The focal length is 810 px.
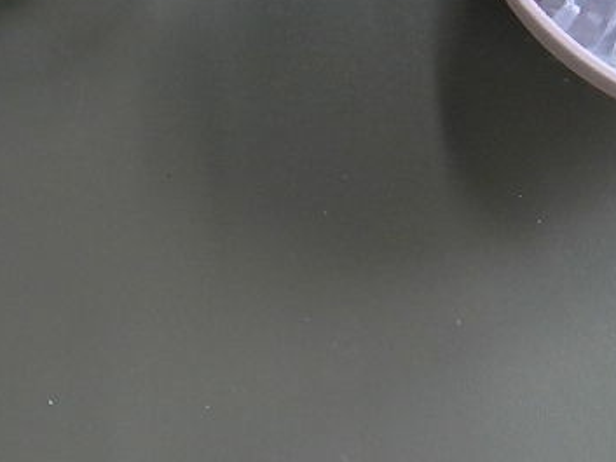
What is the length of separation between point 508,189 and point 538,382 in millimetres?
74

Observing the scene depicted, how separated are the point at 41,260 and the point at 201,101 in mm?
94

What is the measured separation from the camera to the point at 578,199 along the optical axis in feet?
1.011

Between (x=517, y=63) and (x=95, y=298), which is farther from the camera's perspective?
(x=95, y=298)

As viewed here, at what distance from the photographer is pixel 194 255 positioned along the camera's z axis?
0.328 meters

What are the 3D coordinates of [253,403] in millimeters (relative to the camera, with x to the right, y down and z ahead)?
(-21, 68, 323)

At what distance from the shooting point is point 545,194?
310 millimetres

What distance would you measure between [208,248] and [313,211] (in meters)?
0.045

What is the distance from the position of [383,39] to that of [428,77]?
2.4 cm

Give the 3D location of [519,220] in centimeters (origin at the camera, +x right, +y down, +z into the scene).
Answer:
(8.1, -0.4, 31.1)

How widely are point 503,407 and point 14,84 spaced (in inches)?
9.43

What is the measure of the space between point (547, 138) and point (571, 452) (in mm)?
118

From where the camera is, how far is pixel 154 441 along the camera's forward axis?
1.076 feet

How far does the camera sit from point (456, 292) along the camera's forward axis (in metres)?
0.314

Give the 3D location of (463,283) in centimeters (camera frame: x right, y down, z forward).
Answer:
(6.0, 2.0, 31.3)

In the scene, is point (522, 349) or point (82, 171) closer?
point (522, 349)

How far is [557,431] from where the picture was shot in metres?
0.307

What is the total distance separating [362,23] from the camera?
0.322 metres

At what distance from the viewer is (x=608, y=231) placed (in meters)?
0.306

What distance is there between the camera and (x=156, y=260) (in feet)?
1.084

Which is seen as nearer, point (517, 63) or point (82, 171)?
point (517, 63)
